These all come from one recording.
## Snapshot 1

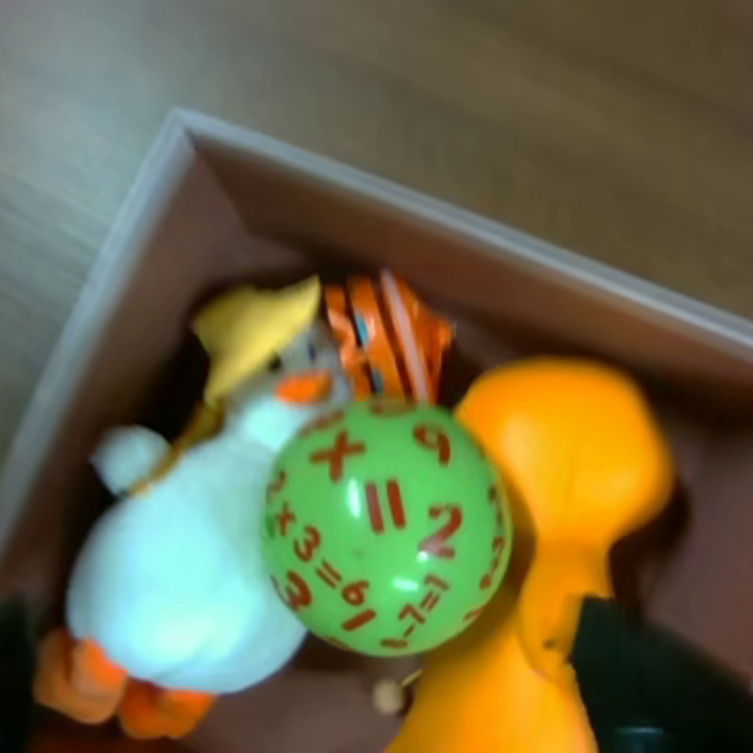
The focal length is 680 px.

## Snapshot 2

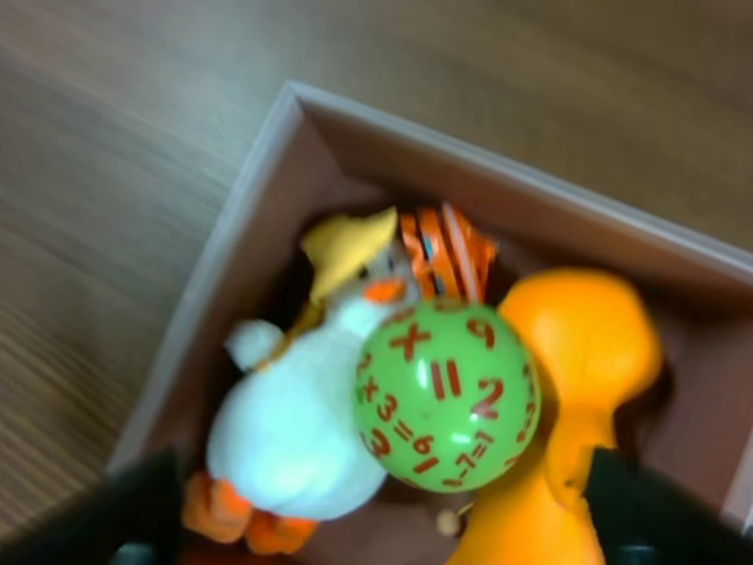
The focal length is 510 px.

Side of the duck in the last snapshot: right.
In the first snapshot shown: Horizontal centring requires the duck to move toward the left.
